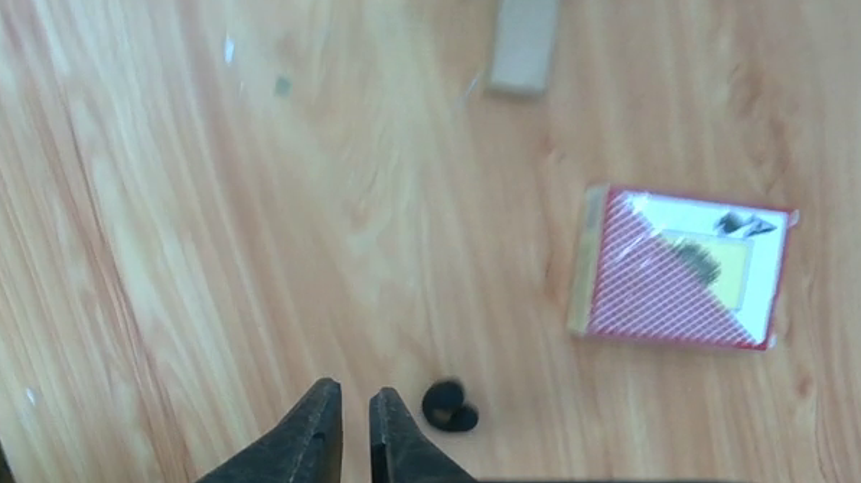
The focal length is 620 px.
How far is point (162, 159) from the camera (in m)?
0.252
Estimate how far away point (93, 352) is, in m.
0.259
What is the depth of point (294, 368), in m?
0.272
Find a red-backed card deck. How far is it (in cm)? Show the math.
Pixel: (680, 255)
Edge pixels: (577, 258), (778, 285)
Apparent size = √((778 − 577)² + (285 − 258)²) = 203 px
True size ≈ 9.3 cm
Distance from the camera = focal length × true size / apparent size = 620 × 9.3 / 203 = 28.4 cm
